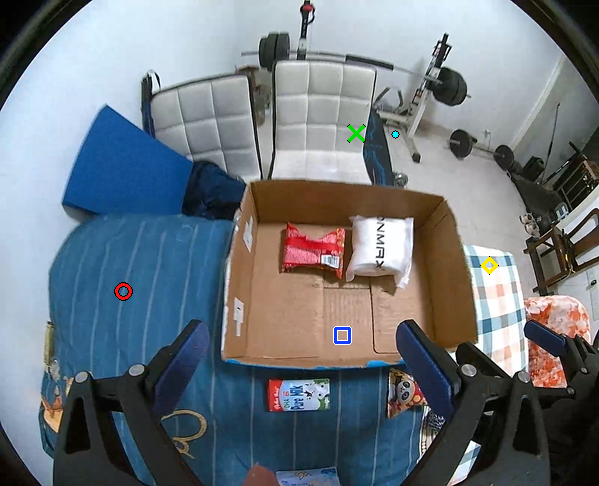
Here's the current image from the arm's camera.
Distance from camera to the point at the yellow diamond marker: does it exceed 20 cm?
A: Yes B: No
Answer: A
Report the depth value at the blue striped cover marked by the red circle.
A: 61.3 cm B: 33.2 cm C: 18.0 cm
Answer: B
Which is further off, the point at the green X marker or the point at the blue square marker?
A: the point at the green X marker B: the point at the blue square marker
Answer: A
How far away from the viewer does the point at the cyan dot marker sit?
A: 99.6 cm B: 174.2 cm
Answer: B
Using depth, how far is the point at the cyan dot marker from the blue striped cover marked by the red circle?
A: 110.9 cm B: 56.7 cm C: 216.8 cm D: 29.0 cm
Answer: C
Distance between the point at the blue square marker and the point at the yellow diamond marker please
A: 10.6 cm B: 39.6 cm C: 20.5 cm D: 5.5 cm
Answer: B
